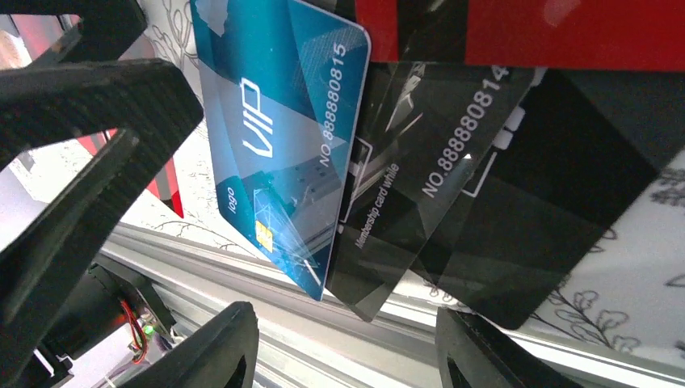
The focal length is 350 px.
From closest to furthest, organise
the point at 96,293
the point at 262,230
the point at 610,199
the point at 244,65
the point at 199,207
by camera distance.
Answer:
the point at 610,199 < the point at 244,65 < the point at 262,230 < the point at 199,207 < the point at 96,293

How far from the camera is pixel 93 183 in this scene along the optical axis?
0.072 meters

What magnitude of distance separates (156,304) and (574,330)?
30.2 centimetres

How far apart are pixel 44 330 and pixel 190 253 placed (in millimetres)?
130

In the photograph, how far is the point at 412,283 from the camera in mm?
86

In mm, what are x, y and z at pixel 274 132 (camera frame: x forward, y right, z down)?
(86, -17, -16)

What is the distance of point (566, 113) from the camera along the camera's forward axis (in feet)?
0.158

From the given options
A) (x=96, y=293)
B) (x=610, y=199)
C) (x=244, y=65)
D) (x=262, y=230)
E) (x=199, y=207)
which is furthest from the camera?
(x=96, y=293)

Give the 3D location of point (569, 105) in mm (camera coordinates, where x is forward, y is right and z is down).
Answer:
(48, 31, -13)

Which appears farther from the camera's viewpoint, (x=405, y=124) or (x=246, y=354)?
(x=246, y=354)

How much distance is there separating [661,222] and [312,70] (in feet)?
0.204

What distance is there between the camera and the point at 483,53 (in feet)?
0.163

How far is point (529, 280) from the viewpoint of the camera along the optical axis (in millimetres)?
66

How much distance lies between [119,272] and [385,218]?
0.305 meters

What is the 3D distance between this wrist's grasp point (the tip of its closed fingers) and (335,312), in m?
0.044

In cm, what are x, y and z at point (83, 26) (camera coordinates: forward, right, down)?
(9.3, -7.0, -4.6)

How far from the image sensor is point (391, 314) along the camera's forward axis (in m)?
0.115

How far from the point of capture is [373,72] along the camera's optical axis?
62mm

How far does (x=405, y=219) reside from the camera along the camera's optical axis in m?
0.076

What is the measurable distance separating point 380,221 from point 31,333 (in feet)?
0.264

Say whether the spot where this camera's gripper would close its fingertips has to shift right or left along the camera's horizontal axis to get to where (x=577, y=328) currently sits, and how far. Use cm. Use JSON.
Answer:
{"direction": "right", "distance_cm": 4.3}

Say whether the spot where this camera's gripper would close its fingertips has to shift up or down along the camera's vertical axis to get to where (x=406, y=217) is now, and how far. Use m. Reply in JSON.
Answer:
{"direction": "up", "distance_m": 0.030}

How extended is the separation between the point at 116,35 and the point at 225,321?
86 millimetres

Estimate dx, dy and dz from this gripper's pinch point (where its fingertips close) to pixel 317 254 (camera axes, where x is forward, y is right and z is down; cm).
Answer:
(0.5, -1.0, -1.8)

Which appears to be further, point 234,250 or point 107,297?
point 107,297

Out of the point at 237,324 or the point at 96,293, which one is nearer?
the point at 237,324

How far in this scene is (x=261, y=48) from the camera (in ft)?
0.246
